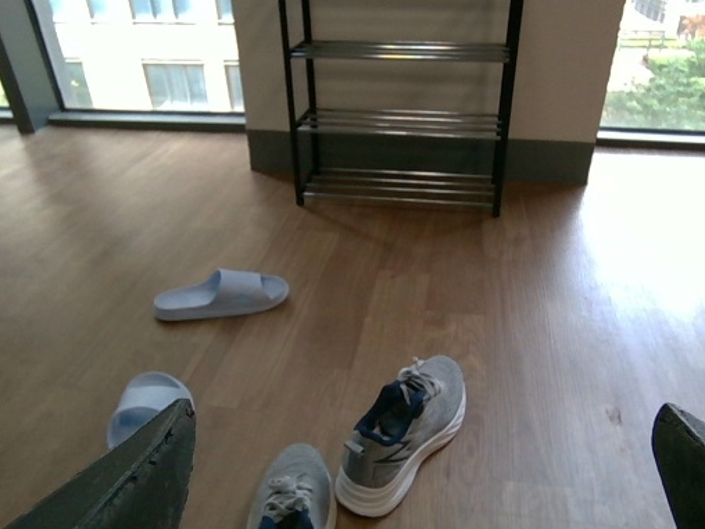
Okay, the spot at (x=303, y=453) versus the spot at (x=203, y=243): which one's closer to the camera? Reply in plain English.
It's the spot at (x=303, y=453).

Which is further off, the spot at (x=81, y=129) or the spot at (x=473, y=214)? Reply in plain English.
Looks like the spot at (x=81, y=129).

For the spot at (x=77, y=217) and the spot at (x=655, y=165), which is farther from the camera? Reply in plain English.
It's the spot at (x=655, y=165).

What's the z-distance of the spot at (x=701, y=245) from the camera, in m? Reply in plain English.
Close to 1.18 meters.

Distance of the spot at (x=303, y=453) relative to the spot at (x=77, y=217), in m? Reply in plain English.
The distance is about 0.97 meters.

